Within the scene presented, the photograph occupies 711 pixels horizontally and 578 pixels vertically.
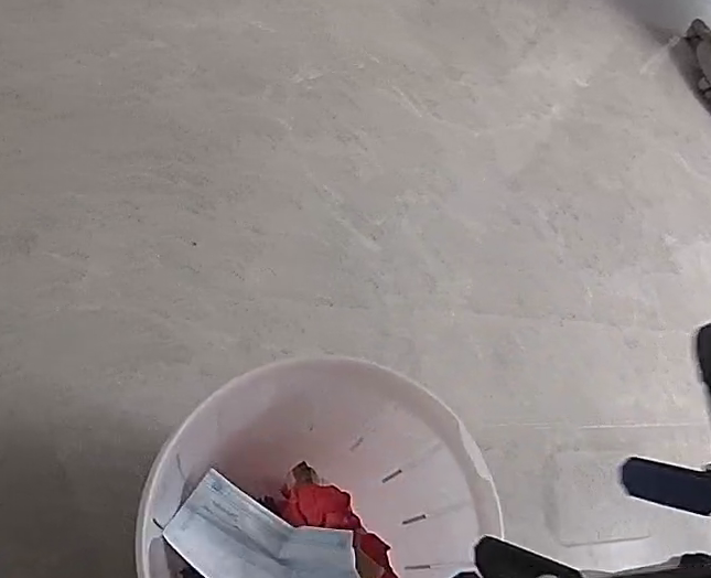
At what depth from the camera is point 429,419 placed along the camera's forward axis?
0.479 metres

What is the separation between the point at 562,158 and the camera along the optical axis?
4.711 feet

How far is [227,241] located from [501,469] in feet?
1.882

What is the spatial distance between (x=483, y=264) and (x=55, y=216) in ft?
2.435

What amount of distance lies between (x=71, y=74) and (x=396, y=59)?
66.7 centimetres

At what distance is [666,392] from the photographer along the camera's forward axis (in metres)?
1.254

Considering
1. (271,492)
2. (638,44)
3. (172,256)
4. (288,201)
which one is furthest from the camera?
(638,44)

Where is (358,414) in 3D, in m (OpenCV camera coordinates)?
(0.003, 0.095, 0.517)

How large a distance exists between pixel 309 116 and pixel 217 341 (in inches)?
19.57

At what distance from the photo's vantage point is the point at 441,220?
124.2 centimetres

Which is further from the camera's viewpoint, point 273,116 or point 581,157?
point 581,157

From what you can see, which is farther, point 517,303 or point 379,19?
point 379,19

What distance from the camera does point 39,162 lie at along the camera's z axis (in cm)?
105.6

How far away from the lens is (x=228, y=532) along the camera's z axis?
494 mm

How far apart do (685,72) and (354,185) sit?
4.259ft

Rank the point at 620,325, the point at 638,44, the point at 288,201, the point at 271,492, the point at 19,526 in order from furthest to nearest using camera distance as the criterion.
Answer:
the point at 638,44, the point at 620,325, the point at 288,201, the point at 19,526, the point at 271,492

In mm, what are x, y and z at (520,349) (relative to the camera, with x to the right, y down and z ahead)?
(294, 95, 1173)

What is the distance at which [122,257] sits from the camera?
1.021 metres

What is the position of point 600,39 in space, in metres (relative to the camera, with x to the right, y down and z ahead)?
(0.713, -0.699, 1.731)

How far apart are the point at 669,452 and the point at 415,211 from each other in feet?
2.183

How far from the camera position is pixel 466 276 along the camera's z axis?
120.3 cm

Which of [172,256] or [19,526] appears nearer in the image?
[19,526]

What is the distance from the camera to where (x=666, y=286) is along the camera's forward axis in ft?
4.531
